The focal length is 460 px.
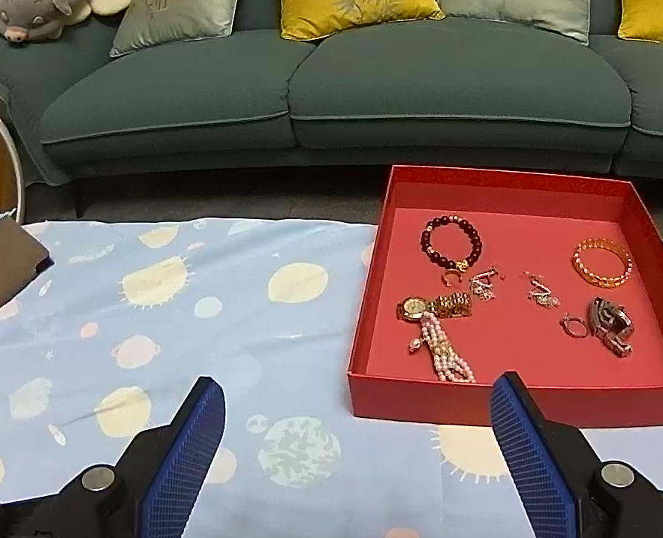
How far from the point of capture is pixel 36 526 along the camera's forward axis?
64 millimetres

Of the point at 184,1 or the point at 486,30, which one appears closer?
the point at 486,30

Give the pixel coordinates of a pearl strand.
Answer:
[447,352]

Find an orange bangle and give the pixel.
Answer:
(603, 262)

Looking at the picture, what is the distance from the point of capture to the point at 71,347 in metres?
0.358

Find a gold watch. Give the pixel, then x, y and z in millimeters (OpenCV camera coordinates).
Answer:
(433,305), at (77, 28, 348)

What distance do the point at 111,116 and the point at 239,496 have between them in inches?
38.82

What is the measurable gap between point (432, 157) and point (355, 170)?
0.394m

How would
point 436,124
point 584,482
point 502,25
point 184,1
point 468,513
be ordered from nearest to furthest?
point 584,482 < point 468,513 < point 436,124 < point 502,25 < point 184,1

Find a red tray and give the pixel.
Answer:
(583, 405)

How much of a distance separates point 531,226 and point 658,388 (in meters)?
0.226

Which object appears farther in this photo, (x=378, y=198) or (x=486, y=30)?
(x=378, y=198)

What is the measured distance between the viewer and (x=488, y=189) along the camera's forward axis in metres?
0.420

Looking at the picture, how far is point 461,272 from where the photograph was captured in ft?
1.245

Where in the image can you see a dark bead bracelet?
(451,242)

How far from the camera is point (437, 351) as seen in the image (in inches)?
12.17

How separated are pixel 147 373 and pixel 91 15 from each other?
1.341 metres

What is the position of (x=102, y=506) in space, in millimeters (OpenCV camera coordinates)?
(-41, 41, 67)

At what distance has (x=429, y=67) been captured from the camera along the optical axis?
852mm

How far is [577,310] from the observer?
0.334 m

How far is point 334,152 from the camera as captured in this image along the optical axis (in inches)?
37.83

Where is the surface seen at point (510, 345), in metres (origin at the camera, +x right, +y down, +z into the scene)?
(0.130, 0.056, 0.319)
